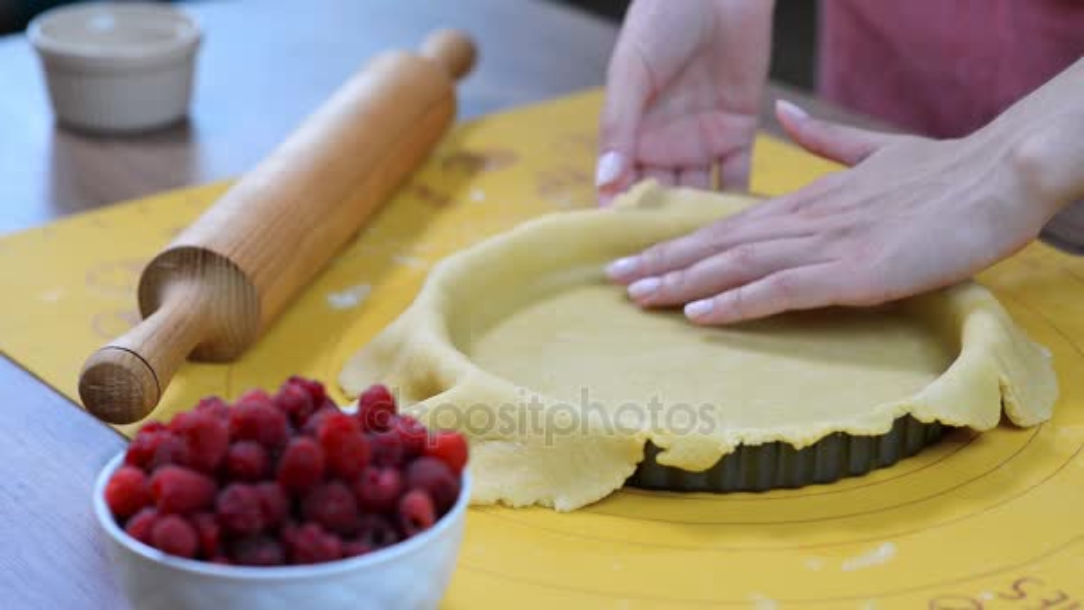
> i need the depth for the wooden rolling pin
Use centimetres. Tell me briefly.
Depth: 99.9 cm.
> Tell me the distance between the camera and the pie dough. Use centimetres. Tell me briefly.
Roughly 91.4 cm from the viewpoint.
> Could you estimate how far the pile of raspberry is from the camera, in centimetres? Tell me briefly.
It's about 68.5 cm away.
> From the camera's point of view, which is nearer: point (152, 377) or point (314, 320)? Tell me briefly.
It's point (152, 377).
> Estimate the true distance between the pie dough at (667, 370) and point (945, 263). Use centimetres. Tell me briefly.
13.9 cm
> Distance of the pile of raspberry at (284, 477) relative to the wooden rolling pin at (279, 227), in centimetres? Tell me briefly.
Around 33.1 cm, point to point.
